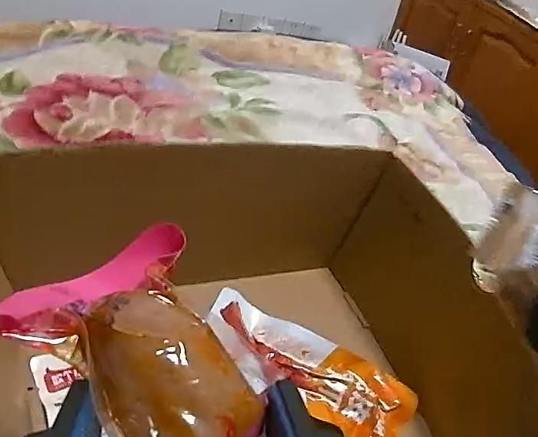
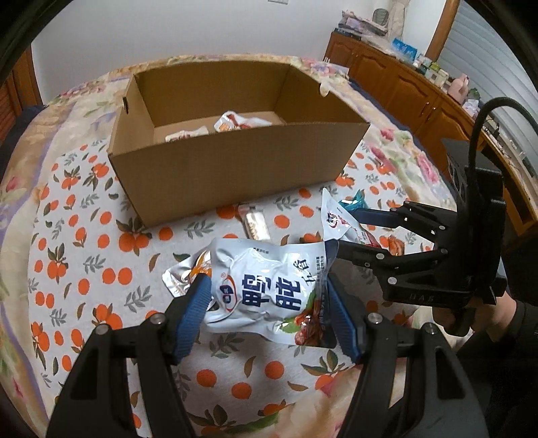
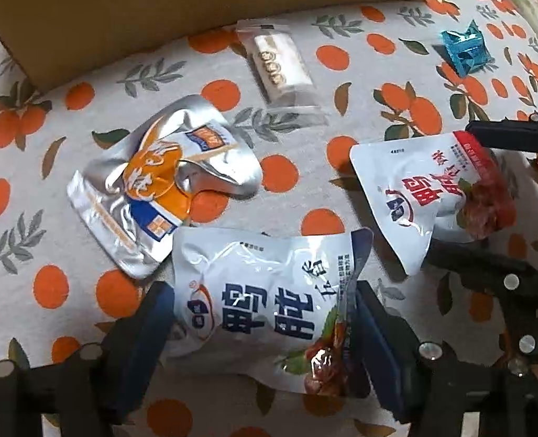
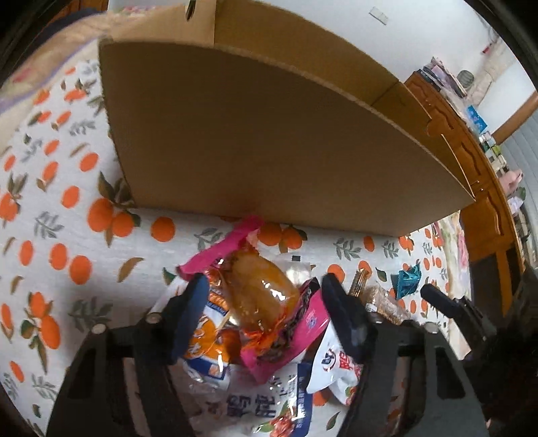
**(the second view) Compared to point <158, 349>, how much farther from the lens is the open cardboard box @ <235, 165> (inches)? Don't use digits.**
Six inches.

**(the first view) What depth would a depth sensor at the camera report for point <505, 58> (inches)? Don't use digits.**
Fifty-five inches.

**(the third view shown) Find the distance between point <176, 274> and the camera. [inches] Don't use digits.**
Five inches.

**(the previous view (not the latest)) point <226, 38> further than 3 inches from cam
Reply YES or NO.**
YES.

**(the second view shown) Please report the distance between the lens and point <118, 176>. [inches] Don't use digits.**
Six inches.

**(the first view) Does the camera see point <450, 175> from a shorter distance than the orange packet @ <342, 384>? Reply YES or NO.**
NO.

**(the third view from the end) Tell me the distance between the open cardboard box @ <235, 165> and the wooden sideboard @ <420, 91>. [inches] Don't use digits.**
Fifty-six inches.

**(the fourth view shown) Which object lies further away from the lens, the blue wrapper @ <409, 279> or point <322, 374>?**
The blue wrapper @ <409, 279>.

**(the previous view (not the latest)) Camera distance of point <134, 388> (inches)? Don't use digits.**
Three inches.

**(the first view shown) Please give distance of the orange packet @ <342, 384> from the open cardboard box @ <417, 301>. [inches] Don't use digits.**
Three inches.

